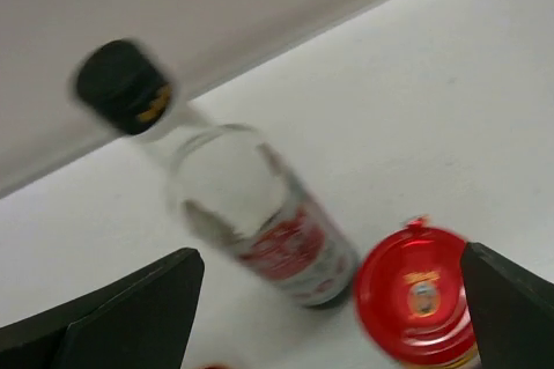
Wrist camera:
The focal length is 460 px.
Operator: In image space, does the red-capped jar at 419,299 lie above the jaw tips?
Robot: no
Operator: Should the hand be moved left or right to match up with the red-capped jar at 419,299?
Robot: right
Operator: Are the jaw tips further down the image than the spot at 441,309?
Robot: no
